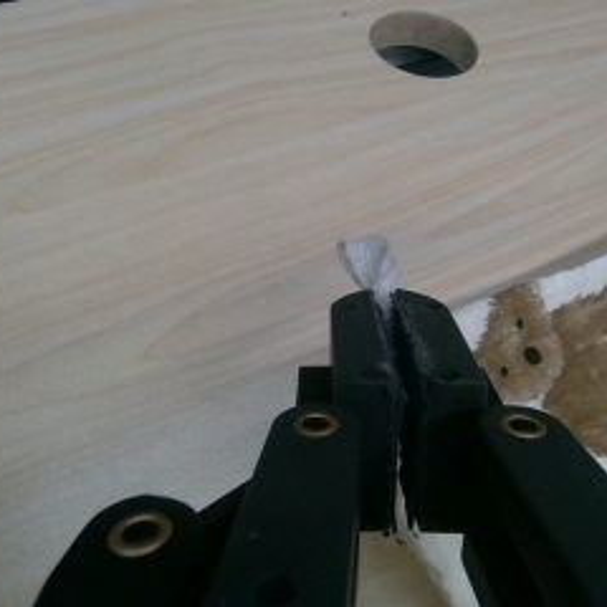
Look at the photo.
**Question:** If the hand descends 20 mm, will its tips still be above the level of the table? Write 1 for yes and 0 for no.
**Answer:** 1.

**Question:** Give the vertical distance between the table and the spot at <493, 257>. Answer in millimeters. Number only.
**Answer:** 0

